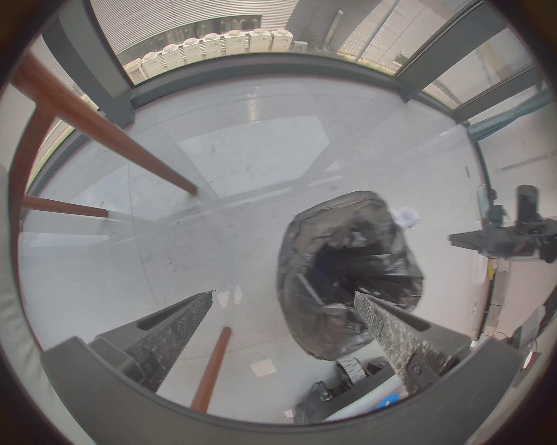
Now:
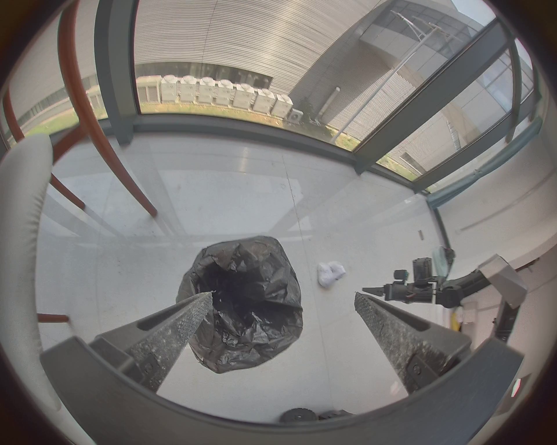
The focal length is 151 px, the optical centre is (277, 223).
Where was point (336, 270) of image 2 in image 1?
[409, 216]
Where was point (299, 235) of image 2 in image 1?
[365, 180]
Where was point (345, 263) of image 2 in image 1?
[412, 206]
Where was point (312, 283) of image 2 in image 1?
hidden
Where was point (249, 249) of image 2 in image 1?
[369, 218]
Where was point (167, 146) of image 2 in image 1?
[179, 107]
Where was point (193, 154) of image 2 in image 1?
[215, 106]
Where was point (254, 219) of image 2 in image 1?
[315, 168]
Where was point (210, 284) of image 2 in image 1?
[316, 269]
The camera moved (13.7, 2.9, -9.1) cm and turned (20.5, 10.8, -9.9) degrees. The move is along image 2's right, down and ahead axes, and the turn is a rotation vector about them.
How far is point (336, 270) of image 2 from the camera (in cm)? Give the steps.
In image 1: (409, 216)
Lens distortion: too large to triangulate
Depth by eye ~ 58.1 cm
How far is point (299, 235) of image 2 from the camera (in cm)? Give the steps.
In image 1: (365, 180)
Lens distortion: too large to triangulate
Depth by eye ~ 67.5 cm
